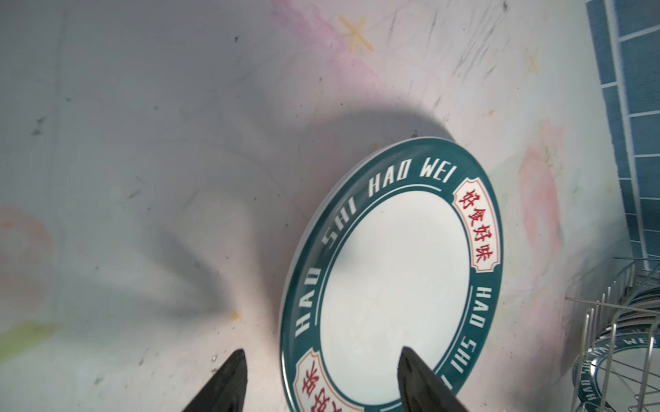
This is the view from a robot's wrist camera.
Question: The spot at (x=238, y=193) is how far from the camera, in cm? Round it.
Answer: 11

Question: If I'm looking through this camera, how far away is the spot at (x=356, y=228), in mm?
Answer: 130

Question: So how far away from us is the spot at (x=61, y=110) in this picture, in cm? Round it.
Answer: 8

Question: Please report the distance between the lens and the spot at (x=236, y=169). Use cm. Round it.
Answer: 10

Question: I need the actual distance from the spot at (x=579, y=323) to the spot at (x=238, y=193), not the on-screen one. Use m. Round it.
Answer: 0.59

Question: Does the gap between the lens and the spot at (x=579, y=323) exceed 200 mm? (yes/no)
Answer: yes

